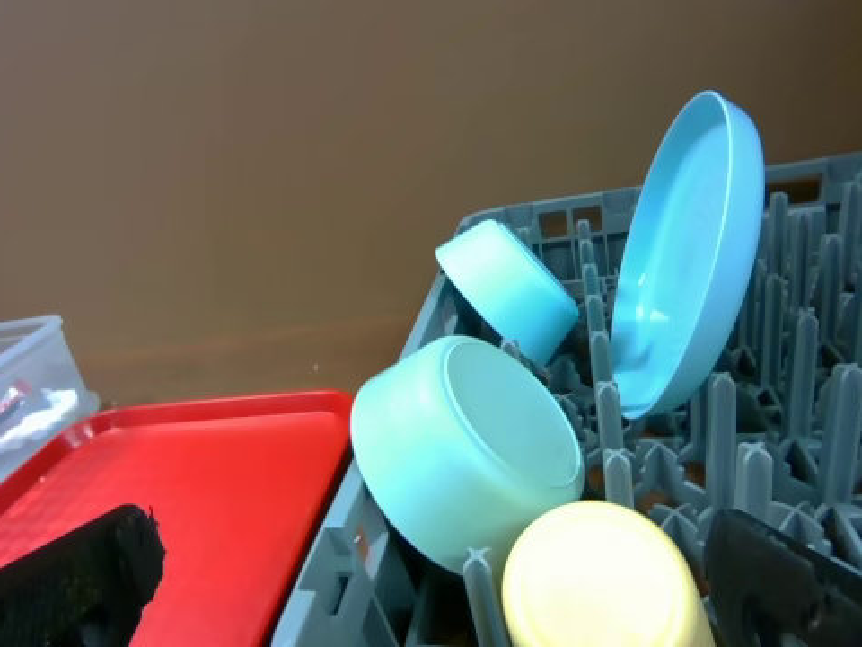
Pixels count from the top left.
The pale blue bowl @ x=692, y=243 is positioned to the gripper's right.
The distance from the camera to the pale blue bowl @ x=692, y=243 is 14.6 in.
